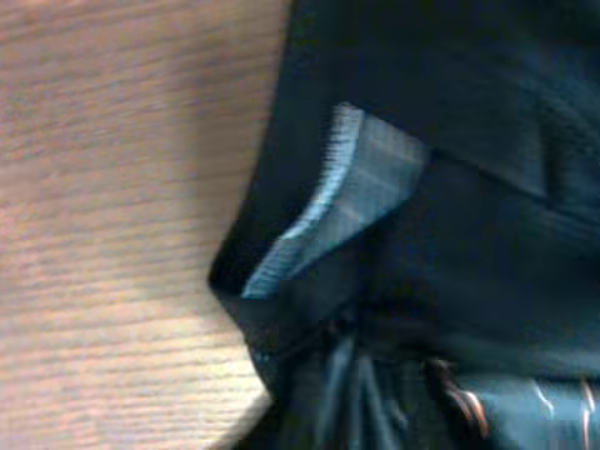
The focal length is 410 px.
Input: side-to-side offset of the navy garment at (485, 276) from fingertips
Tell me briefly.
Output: About 3.0 centimeters to the right.
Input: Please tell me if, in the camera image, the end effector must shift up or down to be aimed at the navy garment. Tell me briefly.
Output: Camera frame says up.
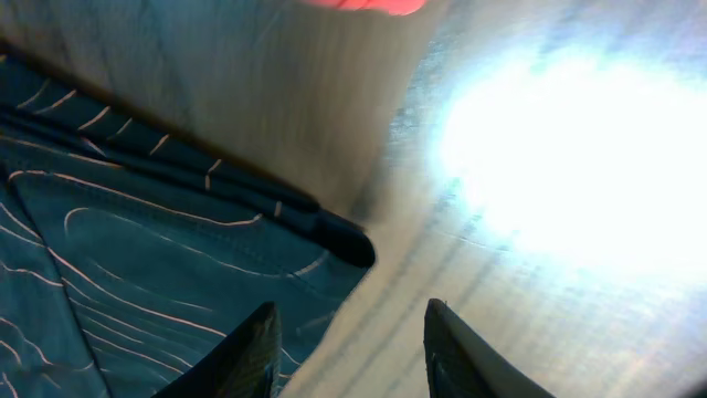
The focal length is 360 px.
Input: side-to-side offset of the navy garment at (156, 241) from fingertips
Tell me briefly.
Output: About 6.8 centimeters to the left.
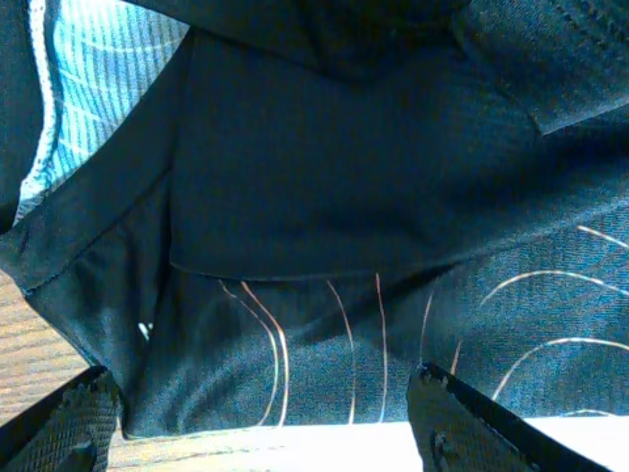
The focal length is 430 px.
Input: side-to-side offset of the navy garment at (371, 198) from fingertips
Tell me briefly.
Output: About 2.6 centimeters to the right.
